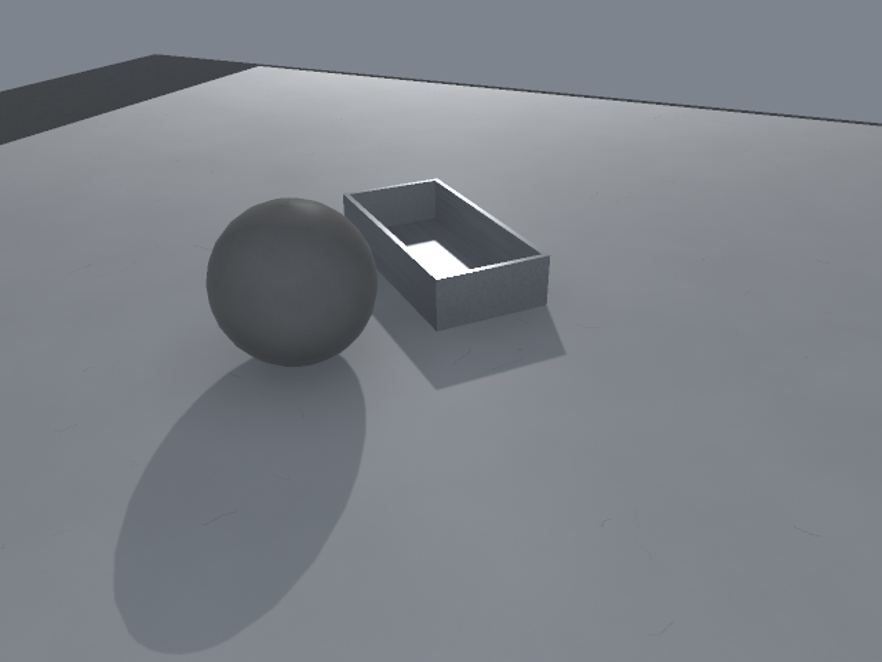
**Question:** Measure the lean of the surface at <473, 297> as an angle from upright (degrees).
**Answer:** 0°

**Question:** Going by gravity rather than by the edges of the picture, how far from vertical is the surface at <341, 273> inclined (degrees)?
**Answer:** 26°

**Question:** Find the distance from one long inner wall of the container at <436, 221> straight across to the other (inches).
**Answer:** 2.0 inches

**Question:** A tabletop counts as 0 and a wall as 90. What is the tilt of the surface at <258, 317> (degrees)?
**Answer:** 88°

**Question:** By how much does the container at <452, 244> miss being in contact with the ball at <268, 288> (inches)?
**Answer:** 1.0 inches

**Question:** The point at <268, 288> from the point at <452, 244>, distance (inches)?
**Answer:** 6.3 inches

